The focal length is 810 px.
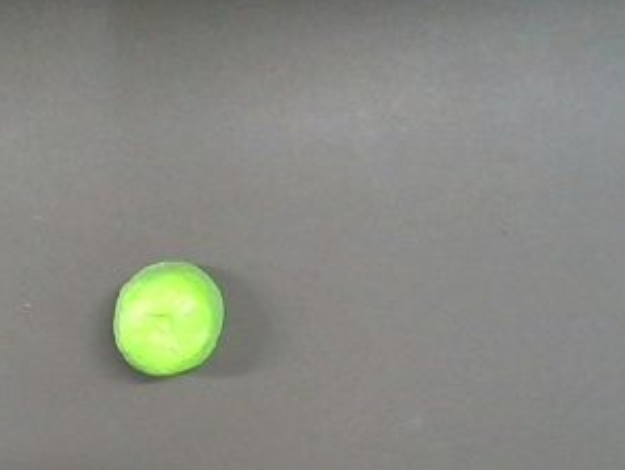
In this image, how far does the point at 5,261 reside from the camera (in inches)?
21.98

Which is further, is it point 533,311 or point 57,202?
point 533,311

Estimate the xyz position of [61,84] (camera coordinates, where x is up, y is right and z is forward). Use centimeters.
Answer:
(10.5, -17.5, 56.4)

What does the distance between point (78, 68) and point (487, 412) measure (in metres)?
0.38

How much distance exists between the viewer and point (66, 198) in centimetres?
56.4

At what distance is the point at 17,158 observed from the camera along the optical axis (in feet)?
1.84

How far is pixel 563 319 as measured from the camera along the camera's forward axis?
1.981 feet

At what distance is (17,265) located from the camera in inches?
22.02

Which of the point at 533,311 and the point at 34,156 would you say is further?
the point at 533,311

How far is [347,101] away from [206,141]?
0.330 ft

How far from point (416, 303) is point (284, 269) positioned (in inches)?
3.80

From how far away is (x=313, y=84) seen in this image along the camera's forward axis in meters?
0.58

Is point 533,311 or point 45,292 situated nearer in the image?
point 45,292

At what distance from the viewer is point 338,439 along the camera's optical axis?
586mm

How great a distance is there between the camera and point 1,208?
0.56 m

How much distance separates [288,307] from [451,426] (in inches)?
5.79

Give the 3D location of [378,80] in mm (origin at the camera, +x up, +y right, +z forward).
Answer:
(104, 43, 589)

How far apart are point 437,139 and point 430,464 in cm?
23.1

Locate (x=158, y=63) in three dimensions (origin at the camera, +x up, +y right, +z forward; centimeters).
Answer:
(11.8, -10.8, 57.2)

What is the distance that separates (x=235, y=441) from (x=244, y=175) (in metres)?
0.19

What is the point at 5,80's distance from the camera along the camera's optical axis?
55.9 cm
